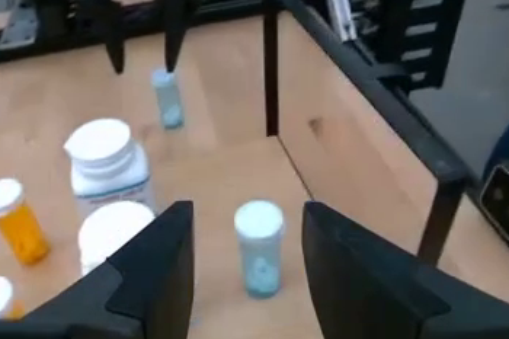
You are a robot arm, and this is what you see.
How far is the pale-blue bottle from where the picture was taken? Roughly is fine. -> 0.25 m.
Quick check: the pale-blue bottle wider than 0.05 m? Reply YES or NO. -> NO.
